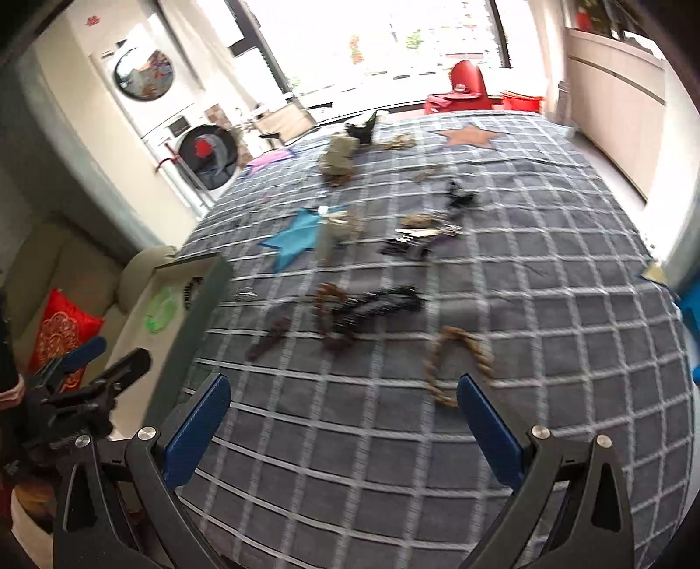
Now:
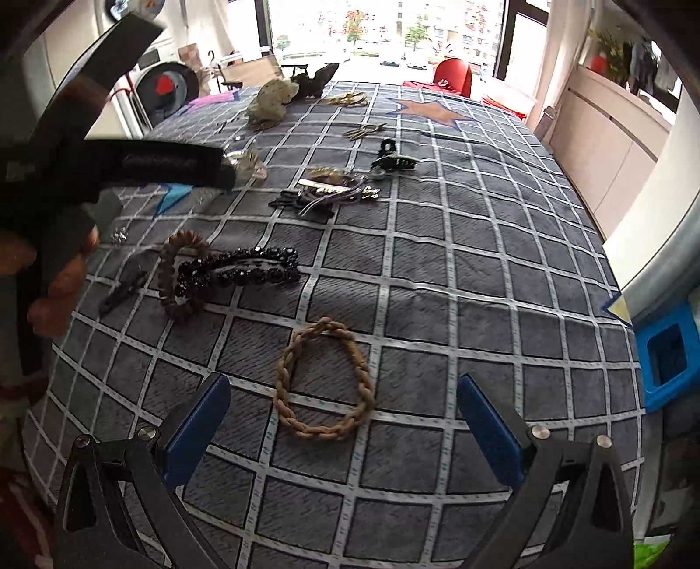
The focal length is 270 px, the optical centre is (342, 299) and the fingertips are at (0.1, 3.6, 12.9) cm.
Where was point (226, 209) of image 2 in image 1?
[343, 260]
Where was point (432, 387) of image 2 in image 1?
[524, 359]
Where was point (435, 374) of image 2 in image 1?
[525, 349]
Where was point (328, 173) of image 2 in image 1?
[418, 219]
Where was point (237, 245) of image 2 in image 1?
[367, 288]
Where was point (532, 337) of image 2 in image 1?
[587, 312]
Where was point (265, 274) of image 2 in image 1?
[403, 306]
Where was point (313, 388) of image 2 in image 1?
[451, 374]
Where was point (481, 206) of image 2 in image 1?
[533, 220]
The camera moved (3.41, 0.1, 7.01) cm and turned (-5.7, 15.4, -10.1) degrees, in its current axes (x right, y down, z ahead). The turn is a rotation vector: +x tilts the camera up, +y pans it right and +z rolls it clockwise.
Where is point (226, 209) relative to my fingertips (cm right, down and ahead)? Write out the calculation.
In image 1: (343, 260)
Lens distortion: too large to triangulate
Depth ≈ 20.2 cm
Right of the camera ≈ -9.6 cm
Down from the camera ≈ -7.5 cm
From the fingertips = (right, down, depth) − fingertips = (-9.6, -7.5, 20.2) − (0.1, 3.6, 12.9) = (-9.7, -11.1, 7.3) cm
Would closing now pinch that exact spot? no
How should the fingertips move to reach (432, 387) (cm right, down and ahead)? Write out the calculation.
In image 1: (524, 359)
Lens distortion: too large to triangulate
Depth ≈ 12.6 cm
Right of the camera ≈ 4.5 cm
Down from the camera ≈ 4.5 cm
From the fingertips = (right, down, depth) − fingertips = (4.5, 4.5, 12.6) − (0.1, 3.6, 12.9) = (4.4, 0.9, -0.3) cm
Would closing now pinch that exact spot? maybe
